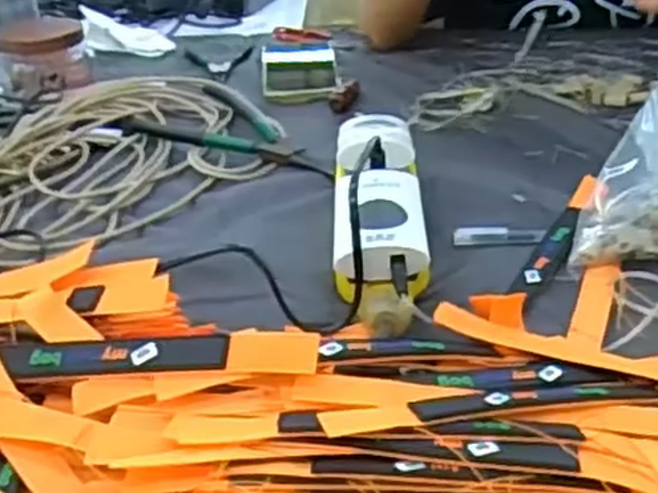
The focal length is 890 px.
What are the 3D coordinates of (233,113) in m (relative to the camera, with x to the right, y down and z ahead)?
(-0.089, -0.125, 0.842)

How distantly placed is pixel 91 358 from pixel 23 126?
0.387 meters

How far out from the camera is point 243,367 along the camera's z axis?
434 mm

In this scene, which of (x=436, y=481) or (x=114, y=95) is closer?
(x=436, y=481)

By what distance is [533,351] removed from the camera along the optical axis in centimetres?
47.0

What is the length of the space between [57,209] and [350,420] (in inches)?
14.72

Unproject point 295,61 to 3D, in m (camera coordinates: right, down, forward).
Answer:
(-0.035, -0.198, 0.953)

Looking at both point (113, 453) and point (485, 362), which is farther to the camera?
point (485, 362)

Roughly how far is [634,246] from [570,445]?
0.736ft

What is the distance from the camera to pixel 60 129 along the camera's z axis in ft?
2.616

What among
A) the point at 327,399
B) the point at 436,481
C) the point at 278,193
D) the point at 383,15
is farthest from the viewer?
the point at 383,15

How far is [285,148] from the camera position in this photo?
74.8 cm

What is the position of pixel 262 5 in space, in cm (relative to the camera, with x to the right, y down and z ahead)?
(-9.1, -33.0, 122.3)

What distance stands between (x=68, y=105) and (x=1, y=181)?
0.385 feet

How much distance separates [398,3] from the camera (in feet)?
2.978

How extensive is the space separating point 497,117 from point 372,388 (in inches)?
17.27

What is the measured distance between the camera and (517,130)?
0.771 metres

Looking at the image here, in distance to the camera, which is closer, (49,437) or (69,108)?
(49,437)

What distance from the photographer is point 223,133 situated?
0.789m

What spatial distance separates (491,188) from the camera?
673 millimetres

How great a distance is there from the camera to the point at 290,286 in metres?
0.563

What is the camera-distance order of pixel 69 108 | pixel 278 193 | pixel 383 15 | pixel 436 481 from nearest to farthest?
pixel 436 481 < pixel 278 193 < pixel 69 108 < pixel 383 15

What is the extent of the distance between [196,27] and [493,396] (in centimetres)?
82.8
